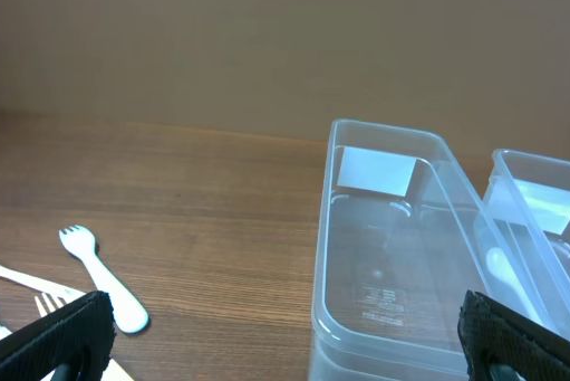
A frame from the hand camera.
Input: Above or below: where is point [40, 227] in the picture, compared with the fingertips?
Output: above
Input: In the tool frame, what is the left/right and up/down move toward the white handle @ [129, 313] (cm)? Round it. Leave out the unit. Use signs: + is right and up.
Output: -12, -14
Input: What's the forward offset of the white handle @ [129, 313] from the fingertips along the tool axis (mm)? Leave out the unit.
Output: 136
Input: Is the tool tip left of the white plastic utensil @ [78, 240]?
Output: no
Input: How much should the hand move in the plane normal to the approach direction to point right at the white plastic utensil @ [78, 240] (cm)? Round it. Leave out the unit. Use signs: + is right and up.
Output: -20, -13
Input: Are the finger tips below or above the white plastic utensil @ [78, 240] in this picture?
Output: below
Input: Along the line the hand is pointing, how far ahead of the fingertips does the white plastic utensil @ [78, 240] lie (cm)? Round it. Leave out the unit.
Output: 21
